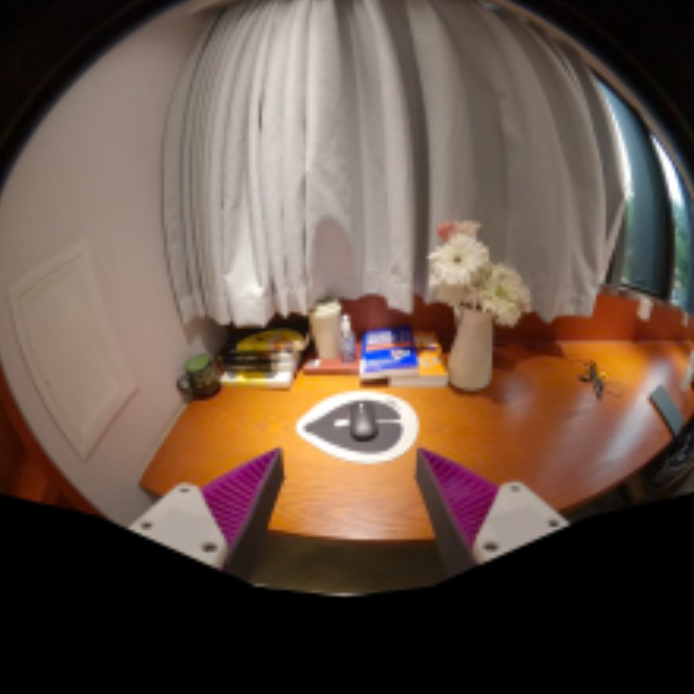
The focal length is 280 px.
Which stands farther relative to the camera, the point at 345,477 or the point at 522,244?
the point at 522,244

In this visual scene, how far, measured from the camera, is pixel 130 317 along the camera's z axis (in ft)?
1.550

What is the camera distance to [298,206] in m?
0.531

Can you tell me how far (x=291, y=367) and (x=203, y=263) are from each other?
0.359m

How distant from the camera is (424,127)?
0.488 meters

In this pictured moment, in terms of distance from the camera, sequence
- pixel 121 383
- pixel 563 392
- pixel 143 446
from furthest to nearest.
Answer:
pixel 563 392 > pixel 143 446 > pixel 121 383

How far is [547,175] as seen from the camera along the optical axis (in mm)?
426

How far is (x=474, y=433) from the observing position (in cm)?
52.7

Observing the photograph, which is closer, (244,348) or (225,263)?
(225,263)

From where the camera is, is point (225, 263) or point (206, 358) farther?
point (206, 358)

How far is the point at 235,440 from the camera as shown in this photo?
0.568m

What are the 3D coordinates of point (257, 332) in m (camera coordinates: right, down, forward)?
(-0.278, -0.044, 0.825)

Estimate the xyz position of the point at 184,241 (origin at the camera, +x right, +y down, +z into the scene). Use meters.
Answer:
(-0.424, -0.277, 0.592)

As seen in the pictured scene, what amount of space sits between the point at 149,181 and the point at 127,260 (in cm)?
21.4

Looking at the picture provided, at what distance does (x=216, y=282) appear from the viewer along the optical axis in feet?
1.918

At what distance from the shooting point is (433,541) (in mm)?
351

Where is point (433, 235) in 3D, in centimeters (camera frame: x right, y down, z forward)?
(20.3, -26.2, 58.7)

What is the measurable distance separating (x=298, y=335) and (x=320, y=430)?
0.294 metres

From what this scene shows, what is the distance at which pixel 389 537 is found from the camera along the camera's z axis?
0.364 m

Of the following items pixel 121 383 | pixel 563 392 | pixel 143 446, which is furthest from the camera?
pixel 563 392

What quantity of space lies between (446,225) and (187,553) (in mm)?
610

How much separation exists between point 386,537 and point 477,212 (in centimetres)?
73.2

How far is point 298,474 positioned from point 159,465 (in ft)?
1.151
